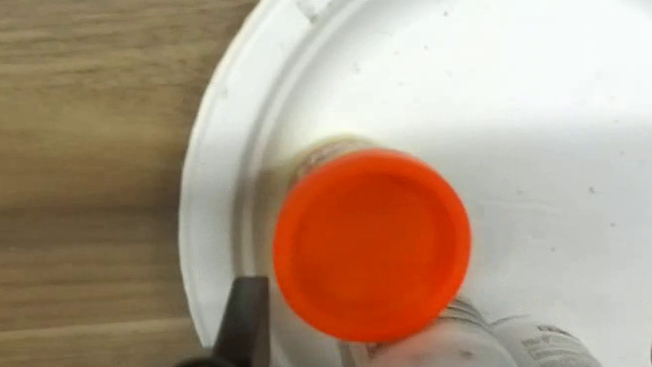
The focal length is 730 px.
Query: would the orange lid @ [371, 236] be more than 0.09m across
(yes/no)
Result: No
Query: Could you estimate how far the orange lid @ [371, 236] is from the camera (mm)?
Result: 180mm
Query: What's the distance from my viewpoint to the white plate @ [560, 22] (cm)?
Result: 22.4cm
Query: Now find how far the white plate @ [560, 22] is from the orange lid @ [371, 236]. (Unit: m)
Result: 0.099m
